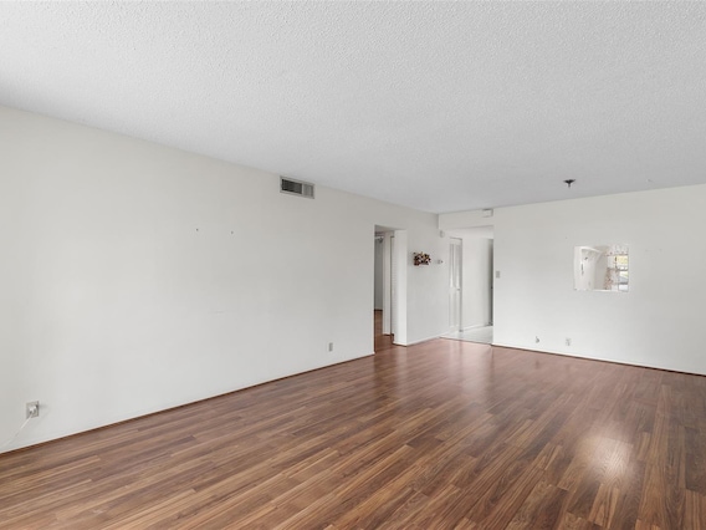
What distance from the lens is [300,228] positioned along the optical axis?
4.93 meters

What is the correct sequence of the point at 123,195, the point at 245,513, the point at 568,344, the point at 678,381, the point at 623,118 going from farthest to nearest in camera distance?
1. the point at 568,344
2. the point at 678,381
3. the point at 123,195
4. the point at 623,118
5. the point at 245,513

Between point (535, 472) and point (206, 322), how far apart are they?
3300mm

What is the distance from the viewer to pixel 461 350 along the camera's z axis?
6425mm

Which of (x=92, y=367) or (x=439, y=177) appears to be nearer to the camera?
(x=92, y=367)

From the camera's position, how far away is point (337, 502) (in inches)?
85.4

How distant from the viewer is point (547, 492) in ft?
7.38

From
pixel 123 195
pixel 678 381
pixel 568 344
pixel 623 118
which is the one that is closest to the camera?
pixel 623 118

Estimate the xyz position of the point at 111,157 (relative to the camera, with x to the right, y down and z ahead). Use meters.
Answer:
(-2.20, -0.98, 3.30)

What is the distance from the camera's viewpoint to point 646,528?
1.92 m

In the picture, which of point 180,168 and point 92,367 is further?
point 180,168

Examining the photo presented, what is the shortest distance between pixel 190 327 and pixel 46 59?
8.23ft

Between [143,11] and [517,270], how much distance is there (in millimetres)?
6373

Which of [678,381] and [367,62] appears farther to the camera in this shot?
[678,381]

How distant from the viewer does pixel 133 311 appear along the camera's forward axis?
3415 millimetres

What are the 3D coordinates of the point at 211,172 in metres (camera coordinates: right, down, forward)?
(-1.56, -1.03, 4.02)

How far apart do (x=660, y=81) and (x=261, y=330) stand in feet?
14.0

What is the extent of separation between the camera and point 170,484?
236 centimetres

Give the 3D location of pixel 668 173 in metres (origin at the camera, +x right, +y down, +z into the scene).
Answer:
(3.86, -1.12, 4.37)

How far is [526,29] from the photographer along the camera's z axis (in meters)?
1.80

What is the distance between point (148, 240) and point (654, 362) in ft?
22.2

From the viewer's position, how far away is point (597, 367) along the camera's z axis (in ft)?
17.2

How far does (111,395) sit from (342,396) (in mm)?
2222
